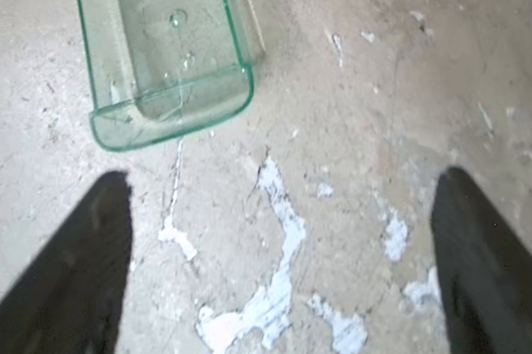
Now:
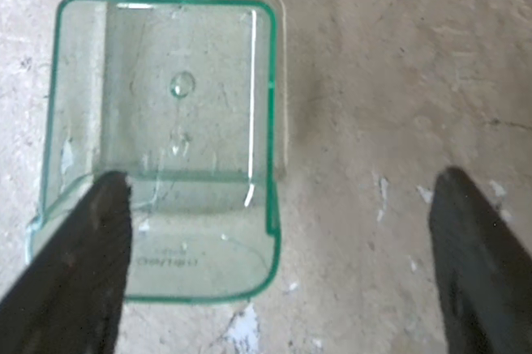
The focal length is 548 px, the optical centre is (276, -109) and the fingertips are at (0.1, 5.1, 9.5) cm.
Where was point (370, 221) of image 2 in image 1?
[335, 69]
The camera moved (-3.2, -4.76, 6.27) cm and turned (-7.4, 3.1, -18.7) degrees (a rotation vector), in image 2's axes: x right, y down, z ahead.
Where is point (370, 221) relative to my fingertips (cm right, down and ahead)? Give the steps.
Same point in image 1: (335, 69)
Lens distortion: small
Without the rotation = (335, 69) rotated by (7.4, -3.1, 18.7) degrees = (257, -1)
Shift in y = -1 - 221 = -222 px
Pixels from centre = -1 - (-109) = 108 px
Depth = (focal length * move down - pixels from centre * move ahead) / shift = (548 * (-4.76) - 108 * 6.27) / (-222) = (-2608.48 - 677.16) / (-222) = -3285.64 / (-222) = 14.8 cm
Right of the camera: about 2.5 cm
Down from the camera: about 8.3 cm
From the fingertips = (right, down, depth) - fingertips = (2.5, 8.3, 14.8) - (0.1, 5.1, 9.5) = (2.4, 3.2, 5.3) cm
Between the fingers? no
